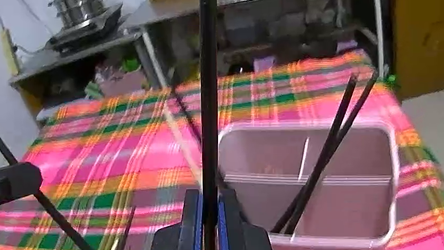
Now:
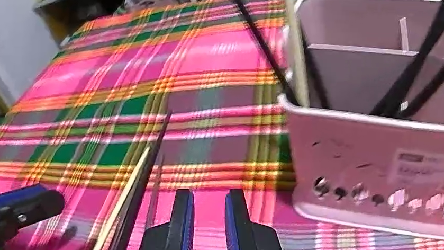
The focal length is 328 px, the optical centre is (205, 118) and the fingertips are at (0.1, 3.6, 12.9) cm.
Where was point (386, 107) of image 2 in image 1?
[284, 225]
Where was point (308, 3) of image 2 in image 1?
[228, 136]
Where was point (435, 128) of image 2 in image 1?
[314, 244]
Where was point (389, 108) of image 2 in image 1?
[286, 225]
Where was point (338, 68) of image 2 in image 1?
[249, 191]
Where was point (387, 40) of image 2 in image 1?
[290, 164]
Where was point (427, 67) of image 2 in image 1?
[318, 188]
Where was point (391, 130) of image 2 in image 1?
[281, 245]
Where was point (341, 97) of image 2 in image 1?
[254, 211]
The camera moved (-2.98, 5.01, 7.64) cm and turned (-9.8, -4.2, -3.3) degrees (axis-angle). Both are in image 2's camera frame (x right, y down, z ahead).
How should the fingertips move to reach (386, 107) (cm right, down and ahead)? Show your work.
Match in image 1: (284, 225)
Lens distortion: too large to triangulate
Depth by eye ≈ 18.0 cm
Right of the camera ≈ 11.2 cm
Down from the camera ≈ -0.7 cm
Offset = (right, down, depth) − fingertips = (11.2, -0.7, 18.0) − (0.1, 3.6, 12.9) = (11.1, -4.3, 5.1) cm
Would closing now pinch that exact spot? no
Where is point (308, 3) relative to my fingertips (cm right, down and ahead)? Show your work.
Match in image 1: (228, 136)
Lens distortion: too large to triangulate
Depth by eye ≈ 21.3 cm
Right of the camera ≈ 7.3 cm
Down from the camera ≈ -8.1 cm
Offset = (right, down, depth) − fingertips = (7.3, -8.1, 21.3) − (0.1, 3.6, 12.9) = (7.2, -11.7, 8.4) cm
Would closing now pinch that exact spot? no
